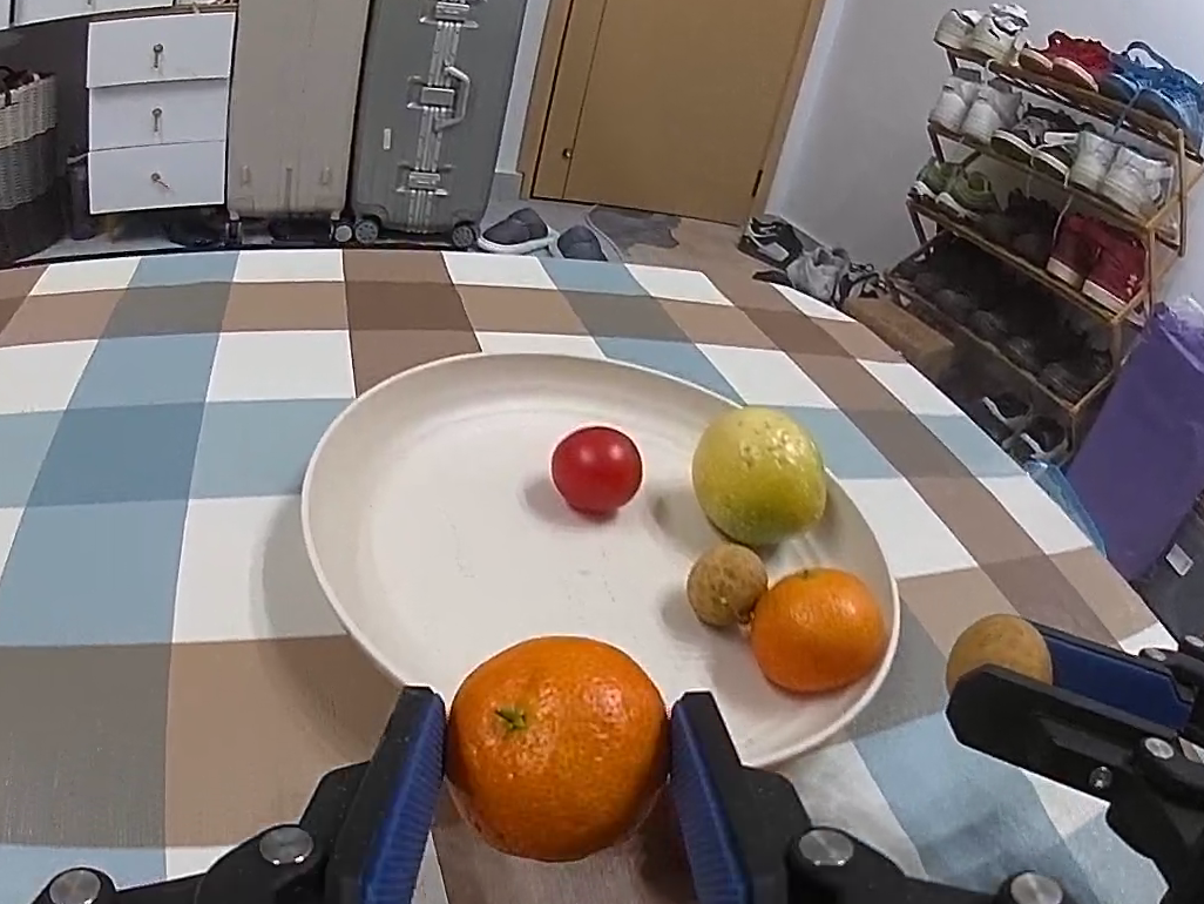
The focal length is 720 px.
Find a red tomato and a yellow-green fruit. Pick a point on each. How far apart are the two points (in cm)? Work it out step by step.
Red tomato: pixel (597, 471), depth ~ 25.0 cm
Yellow-green fruit: pixel (761, 476), depth ~ 24.5 cm
Difference across the image ~ 5.7 cm
Depth difference = 25.0 - 24.5 = 0.5 cm
Distance = sqrt(difference across the image**2 + depth difference**2) = sqrt(5.7**2 + 0.5**2) = 5.7 cm
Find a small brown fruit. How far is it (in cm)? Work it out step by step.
Pixel: (725, 584)
Opposite edges: (701, 623), (747, 548)
Size in the image = sqrt((747 - 701)**2 + (623 - 548)**2) = 88 px
Real size ~ 2.8 cm
Depth = focal length * real size / size in the image = 720 * 2.8 / 88 = 22.9 cm
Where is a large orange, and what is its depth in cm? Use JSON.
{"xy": [559, 747], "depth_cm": 11.5}
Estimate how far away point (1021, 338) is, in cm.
143.0
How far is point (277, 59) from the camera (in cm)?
135.8
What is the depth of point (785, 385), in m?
0.40
